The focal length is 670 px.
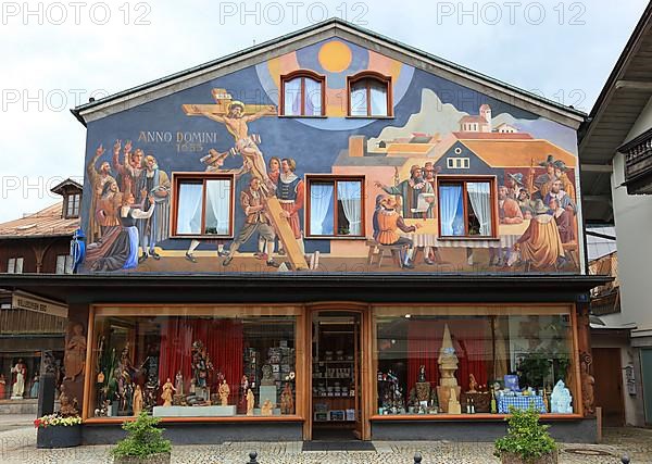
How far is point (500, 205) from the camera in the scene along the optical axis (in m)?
15.4

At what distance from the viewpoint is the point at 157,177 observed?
50.0 ft

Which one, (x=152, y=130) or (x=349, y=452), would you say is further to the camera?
(x=152, y=130)

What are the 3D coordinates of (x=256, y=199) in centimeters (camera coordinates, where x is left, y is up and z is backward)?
(155, 73, -1512)

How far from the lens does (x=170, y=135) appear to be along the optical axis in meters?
15.4

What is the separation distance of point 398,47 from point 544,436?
393 inches

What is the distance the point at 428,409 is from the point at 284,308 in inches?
151

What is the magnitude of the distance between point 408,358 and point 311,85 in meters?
6.75

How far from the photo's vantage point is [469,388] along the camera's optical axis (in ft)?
48.8

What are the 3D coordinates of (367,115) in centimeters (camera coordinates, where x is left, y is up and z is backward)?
(-98, 272, -1578)

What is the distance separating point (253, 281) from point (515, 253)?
5.94 m

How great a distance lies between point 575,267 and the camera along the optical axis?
15.2 metres

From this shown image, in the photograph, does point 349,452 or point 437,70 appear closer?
point 349,452

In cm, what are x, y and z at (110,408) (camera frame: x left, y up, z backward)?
(459, -375, -1434)

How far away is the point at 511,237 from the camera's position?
15.3 metres

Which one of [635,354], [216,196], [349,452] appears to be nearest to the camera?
[349,452]

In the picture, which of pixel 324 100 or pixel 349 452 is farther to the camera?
pixel 324 100

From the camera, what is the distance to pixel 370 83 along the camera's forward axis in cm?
1619

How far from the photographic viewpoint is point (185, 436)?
14.1 metres

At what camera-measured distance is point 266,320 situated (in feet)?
48.4

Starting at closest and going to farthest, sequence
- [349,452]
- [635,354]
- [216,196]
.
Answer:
[349,452], [216,196], [635,354]

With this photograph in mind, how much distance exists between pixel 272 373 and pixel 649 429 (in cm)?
986

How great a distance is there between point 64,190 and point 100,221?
16095 millimetres
